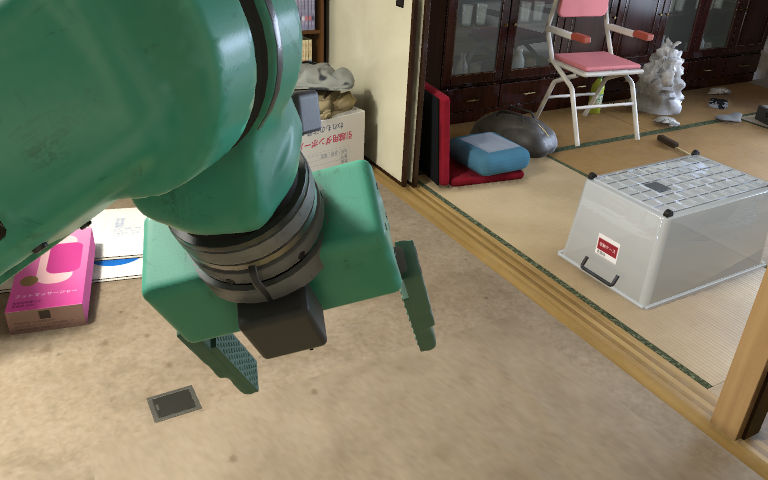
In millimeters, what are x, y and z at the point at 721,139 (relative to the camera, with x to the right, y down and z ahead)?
(1988, -592, 3936)

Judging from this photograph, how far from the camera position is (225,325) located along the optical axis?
1.059 ft

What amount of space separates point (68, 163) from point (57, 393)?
1871 millimetres

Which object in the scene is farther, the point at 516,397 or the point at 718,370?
the point at 718,370

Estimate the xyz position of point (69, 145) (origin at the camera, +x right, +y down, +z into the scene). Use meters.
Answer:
(-0.090, -0.027, 0.190)

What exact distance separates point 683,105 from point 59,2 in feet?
16.11

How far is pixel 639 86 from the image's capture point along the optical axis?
436.3cm

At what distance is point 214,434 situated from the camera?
5.633ft

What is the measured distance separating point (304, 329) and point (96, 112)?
0.14 m

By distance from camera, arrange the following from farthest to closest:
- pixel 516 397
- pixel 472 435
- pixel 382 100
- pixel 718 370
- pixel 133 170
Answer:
pixel 382 100 > pixel 718 370 > pixel 516 397 > pixel 472 435 > pixel 133 170

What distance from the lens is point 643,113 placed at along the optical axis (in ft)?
14.20

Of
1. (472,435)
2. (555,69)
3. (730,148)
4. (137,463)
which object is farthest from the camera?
(555,69)

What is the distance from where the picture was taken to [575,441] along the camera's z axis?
1.75 m

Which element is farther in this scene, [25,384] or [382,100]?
[382,100]

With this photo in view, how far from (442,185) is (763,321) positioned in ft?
5.54

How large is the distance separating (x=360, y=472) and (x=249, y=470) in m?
0.27

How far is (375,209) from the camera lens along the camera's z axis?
0.29m

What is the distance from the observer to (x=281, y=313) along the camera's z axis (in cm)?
28.6

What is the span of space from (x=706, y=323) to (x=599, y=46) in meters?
2.54

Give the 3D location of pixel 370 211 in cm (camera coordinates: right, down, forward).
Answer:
(-0.6, -1.3, 29.3)

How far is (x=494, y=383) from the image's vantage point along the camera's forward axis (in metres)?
1.94

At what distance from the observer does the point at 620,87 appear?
14.815 ft

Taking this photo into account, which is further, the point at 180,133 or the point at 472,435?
the point at 472,435
